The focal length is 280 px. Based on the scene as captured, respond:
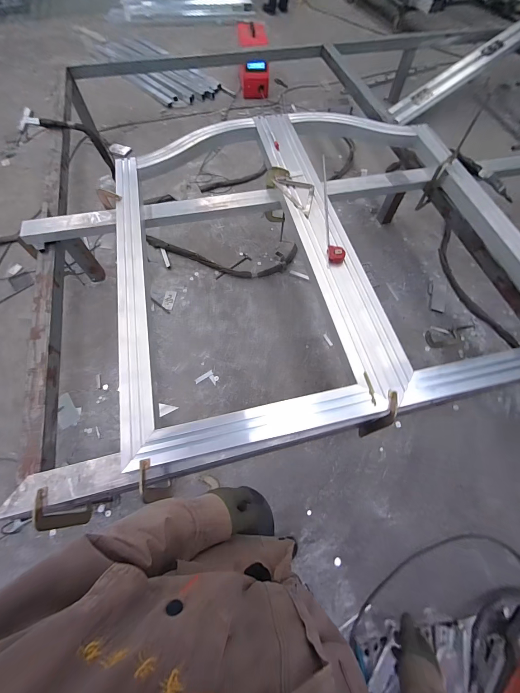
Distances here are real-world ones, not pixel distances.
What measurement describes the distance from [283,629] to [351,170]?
2.881m

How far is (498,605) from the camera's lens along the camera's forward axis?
113.3cm

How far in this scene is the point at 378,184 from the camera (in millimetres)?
1511

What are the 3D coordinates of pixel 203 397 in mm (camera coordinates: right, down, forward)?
(-309, 277, 1551)

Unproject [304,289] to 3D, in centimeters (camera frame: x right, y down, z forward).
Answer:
(28.5, -36.3, 182.0)

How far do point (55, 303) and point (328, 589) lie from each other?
1691mm

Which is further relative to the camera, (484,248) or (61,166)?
(61,166)

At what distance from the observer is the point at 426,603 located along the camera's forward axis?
115.4 cm

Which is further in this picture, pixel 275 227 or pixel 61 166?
pixel 275 227

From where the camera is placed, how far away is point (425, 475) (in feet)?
4.576

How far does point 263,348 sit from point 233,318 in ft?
0.894

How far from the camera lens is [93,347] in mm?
1653

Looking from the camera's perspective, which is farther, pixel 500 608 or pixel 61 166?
pixel 61 166

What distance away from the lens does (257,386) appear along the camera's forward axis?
1579 mm

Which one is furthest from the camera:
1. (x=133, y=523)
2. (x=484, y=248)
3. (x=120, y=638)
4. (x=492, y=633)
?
(x=484, y=248)

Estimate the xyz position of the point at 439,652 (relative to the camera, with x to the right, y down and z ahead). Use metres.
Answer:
(0.656, 1.117, 1.040)

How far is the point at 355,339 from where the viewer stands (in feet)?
3.311

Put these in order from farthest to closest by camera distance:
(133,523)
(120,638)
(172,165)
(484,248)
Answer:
(172,165) → (484,248) → (133,523) → (120,638)

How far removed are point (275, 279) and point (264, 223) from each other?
532mm

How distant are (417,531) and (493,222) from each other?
4.873 feet

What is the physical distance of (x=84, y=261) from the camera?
5.588 ft

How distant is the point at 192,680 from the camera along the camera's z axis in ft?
0.626

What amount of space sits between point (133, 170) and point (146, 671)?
172.4 cm
